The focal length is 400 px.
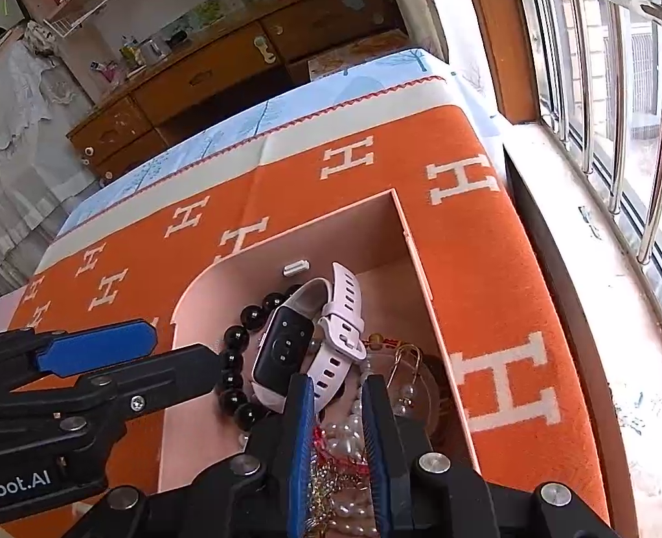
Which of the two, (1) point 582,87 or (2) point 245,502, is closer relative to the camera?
(2) point 245,502

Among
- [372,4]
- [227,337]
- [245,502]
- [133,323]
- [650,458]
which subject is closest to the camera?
[245,502]

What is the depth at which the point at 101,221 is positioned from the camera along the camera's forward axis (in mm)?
509

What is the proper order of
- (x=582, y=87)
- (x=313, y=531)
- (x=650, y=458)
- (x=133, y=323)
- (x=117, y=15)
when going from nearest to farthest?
(x=313, y=531)
(x=133, y=323)
(x=650, y=458)
(x=582, y=87)
(x=117, y=15)

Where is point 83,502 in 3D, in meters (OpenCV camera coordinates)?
(-0.176, 0.160, 0.202)

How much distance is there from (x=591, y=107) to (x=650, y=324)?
37.2 cm

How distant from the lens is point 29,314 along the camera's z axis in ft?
1.462

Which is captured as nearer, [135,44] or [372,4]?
[372,4]

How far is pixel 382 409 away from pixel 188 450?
0.119 meters

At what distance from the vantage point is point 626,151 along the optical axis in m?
0.468

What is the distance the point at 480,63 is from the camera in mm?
612

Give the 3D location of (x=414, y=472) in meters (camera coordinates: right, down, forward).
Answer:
(0.017, 0.041, 0.072)

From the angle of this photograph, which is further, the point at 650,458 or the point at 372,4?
the point at 372,4

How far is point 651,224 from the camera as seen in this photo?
0.426 metres

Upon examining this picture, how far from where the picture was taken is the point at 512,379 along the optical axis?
157 mm

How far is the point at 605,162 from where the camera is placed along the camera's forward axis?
604 mm

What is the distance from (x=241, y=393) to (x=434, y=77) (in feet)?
1.161

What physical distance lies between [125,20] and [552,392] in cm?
191.8

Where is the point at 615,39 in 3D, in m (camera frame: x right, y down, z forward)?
(0.368, -0.308, 0.352)

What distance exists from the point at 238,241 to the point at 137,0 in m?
1.658

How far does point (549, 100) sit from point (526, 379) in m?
0.861

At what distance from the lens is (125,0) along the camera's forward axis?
1.244 meters

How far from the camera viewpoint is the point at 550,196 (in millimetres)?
667
